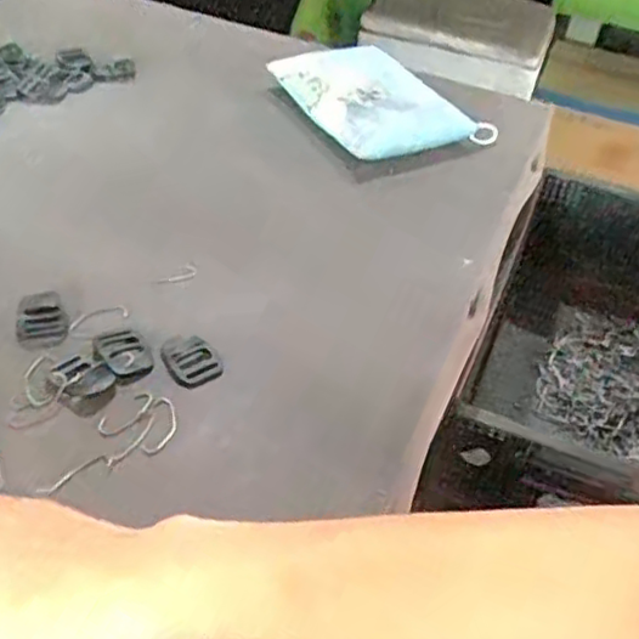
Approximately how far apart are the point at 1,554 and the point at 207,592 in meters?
0.077

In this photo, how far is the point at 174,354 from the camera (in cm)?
46.8

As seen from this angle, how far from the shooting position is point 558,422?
686 millimetres

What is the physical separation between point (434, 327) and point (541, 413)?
23.1 cm

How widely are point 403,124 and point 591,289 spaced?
0.913 feet

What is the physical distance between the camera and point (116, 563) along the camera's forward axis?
11.49 inches

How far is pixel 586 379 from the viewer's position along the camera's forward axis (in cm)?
71.6

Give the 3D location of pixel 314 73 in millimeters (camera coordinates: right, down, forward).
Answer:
(-5, -221, 693)

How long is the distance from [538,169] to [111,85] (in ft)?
1.310

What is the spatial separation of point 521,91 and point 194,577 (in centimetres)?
165.7

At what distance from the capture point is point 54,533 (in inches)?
11.82

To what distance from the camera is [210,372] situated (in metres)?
0.463

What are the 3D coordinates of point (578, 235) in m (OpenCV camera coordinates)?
(0.262, -0.085, 0.773)

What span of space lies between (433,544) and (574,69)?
6.384ft

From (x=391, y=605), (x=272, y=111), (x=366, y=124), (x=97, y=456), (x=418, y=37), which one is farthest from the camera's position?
(x=418, y=37)

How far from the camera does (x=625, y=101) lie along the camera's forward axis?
2018 mm

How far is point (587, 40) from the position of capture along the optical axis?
1897 mm

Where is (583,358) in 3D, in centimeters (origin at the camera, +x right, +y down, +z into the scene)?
(25.5, 3.8, 73.9)

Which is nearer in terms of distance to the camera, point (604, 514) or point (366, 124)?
point (604, 514)

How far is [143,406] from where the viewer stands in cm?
44.0

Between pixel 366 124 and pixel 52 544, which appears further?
pixel 366 124

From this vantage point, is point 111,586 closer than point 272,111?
Yes

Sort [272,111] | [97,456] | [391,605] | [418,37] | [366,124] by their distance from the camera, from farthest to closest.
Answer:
[418,37] > [272,111] > [366,124] > [97,456] > [391,605]
